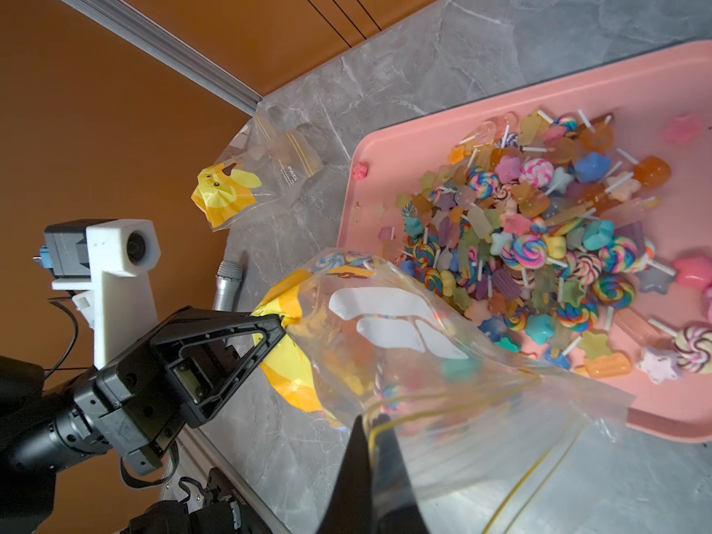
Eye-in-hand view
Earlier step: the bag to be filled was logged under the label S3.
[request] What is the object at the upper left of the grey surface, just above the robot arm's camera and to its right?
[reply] It is a clear plastic bag with a yellow design on it.
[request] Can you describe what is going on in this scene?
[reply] A robot arm with a black gripper is holding a clear and yellow plastic bag over a grey marbled surface. Next to it is a pink tray with a pile of colourful candy-like pieces, including lollipop and star shapes. Another bag lies nearby, and there are orange-brown panels at the edge of the view.
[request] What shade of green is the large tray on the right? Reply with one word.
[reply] Pink
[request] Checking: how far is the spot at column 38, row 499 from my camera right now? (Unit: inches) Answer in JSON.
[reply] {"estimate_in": 9.0}
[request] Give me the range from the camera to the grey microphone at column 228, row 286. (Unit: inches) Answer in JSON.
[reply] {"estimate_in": 24.1}
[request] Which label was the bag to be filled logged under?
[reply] The bag was logged under the label S3.
